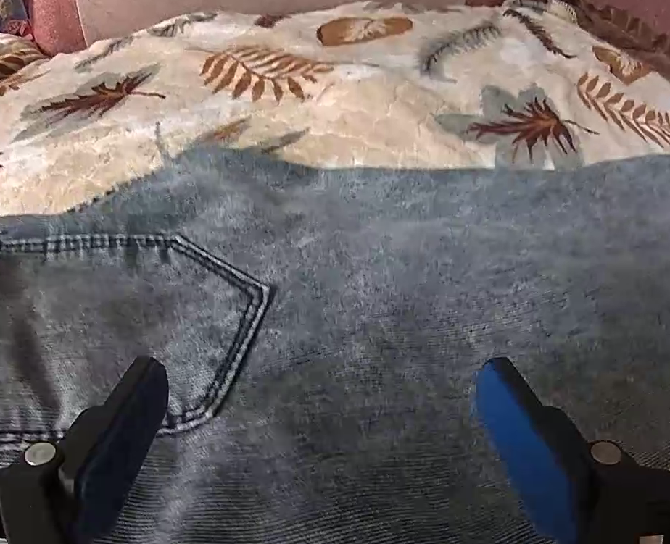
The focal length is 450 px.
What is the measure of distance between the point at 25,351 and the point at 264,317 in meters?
0.093

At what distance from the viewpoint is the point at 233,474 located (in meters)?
0.125

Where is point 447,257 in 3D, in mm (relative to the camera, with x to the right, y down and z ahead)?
(49, -6, 189)

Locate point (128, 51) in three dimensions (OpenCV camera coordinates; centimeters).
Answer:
(-24.4, -25.8, 43.9)

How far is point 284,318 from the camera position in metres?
0.169

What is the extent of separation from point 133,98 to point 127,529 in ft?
1.171

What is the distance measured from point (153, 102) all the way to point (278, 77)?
0.112m

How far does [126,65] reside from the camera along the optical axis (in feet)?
1.336

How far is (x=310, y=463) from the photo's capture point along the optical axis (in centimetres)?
12.9

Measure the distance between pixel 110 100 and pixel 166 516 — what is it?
363 mm

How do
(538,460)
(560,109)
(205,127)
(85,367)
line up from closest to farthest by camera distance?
(538,460)
(85,367)
(205,127)
(560,109)

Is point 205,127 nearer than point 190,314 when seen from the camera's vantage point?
No

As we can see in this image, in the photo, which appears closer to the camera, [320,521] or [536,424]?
[536,424]

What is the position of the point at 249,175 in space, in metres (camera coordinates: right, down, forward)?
(-0.046, -0.052, 0.233)

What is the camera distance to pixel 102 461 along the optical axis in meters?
0.070

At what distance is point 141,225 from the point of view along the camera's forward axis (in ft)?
0.658

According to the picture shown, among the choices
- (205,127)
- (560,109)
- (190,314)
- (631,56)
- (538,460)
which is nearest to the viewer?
(538,460)

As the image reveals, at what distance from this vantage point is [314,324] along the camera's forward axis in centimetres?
16.8

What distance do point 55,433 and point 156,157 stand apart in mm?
212

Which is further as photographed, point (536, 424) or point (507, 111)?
point (507, 111)

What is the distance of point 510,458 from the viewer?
0.292 ft

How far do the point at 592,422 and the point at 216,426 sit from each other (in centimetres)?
13.6

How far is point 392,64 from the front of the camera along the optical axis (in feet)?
1.304
